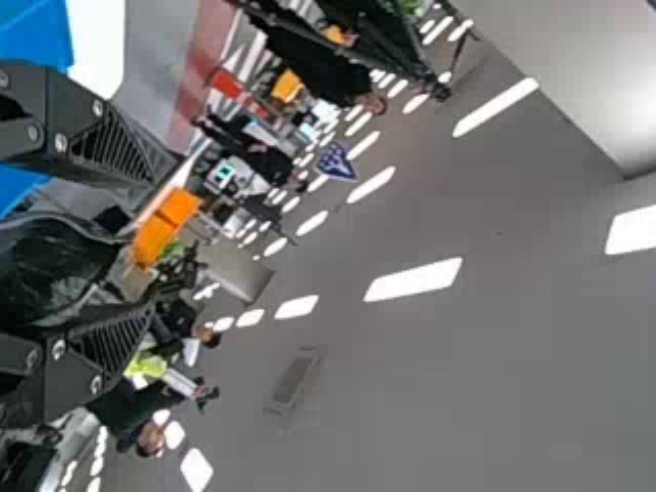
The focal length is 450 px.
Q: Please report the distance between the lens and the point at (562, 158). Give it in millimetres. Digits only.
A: 3277
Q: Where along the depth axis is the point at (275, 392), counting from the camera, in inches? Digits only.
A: 178.5
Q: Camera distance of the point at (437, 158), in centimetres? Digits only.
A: 524.7
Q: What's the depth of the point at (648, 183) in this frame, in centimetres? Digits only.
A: 247.5
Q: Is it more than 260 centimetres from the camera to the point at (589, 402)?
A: no
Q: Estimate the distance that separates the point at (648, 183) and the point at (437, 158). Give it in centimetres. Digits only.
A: 288.9
